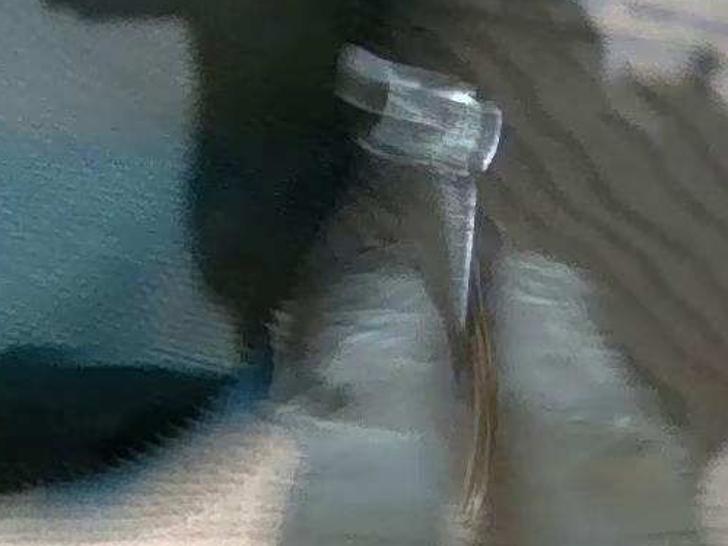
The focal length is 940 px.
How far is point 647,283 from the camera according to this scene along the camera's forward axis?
1.042 ft

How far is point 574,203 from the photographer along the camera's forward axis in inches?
11.87

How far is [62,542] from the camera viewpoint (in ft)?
1.027

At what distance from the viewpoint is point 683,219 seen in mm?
311

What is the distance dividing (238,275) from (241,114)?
0.152 ft

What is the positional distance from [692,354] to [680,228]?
0.049 metres

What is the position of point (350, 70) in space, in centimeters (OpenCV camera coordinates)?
(-0.4, -5.4, 25.8)

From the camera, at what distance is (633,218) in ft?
1.009

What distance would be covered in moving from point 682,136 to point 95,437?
0.678 feet

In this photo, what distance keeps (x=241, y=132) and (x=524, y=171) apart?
3.65 inches

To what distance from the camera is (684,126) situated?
0.980 feet

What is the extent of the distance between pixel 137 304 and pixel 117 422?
0.041 metres

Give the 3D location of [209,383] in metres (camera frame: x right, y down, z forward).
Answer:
(-0.047, 0.033, 0.283)

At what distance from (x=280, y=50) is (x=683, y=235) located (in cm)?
14.9

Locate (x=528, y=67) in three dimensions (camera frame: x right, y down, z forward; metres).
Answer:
(0.049, -0.061, 0.282)

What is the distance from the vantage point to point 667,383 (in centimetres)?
33.5

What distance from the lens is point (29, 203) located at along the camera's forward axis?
249mm

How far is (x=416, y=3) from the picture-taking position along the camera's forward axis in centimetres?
26.8
